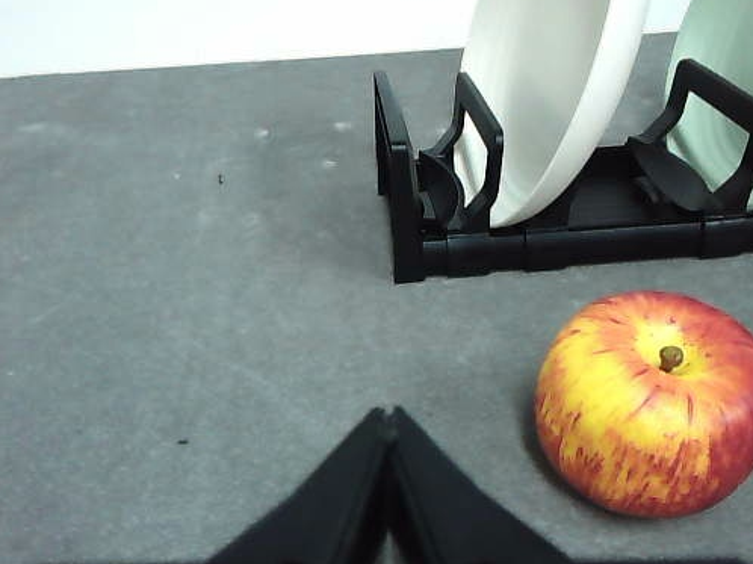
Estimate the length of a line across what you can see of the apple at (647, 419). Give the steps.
Real span ≈ 7.6 cm
Endpoints: (607, 509), (701, 302)
Span in the image = √((701 - 607)² + (509 - 302)²) = 227 px
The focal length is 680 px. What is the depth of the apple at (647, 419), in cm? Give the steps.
Depth = focal length × real span / span in the image = 680 × 7.6 / 227 = 22.8 cm
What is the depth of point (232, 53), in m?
0.704
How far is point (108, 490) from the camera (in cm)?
26.0
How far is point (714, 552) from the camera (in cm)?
23.2
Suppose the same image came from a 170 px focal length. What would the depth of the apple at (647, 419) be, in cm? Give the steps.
Depth = focal length × real span / span in the image = 170 × 7.6 / 227 = 5.7 cm
